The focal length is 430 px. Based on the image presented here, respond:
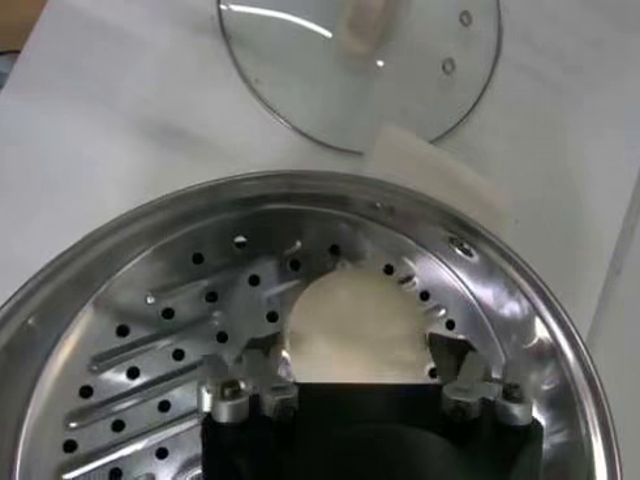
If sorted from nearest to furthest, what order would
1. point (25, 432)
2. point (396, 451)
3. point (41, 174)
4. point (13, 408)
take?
point (396, 451) < point (13, 408) < point (25, 432) < point (41, 174)

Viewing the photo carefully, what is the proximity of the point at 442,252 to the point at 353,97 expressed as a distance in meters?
0.223

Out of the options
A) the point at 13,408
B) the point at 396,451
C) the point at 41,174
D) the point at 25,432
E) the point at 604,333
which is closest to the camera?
the point at 396,451

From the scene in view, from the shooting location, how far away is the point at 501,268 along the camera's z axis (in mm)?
232

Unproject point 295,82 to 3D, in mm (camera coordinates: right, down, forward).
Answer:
(-23, -147, 407)

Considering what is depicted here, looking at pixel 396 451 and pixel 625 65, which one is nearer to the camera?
pixel 396 451

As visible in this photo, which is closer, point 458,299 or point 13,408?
point 13,408

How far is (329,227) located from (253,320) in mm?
72

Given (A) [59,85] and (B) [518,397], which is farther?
(A) [59,85]

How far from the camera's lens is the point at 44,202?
0.370 m

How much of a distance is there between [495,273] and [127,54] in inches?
14.14

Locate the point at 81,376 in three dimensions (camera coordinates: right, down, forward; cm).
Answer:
(-13.3, 7.6, 24.4)

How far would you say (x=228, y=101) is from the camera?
15.70 inches

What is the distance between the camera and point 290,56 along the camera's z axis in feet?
1.339

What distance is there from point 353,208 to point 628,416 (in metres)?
0.352

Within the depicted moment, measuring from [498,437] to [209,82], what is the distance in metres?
0.369

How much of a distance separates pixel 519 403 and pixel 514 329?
0.106 meters

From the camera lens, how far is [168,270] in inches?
9.87

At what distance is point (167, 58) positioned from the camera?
394 millimetres

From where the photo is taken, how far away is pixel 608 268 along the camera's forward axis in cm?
44.2

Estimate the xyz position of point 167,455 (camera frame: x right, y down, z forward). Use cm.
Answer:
(-8.7, 12.3, 24.7)

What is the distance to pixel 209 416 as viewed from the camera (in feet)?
0.470

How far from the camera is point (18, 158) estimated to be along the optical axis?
37.0 centimetres
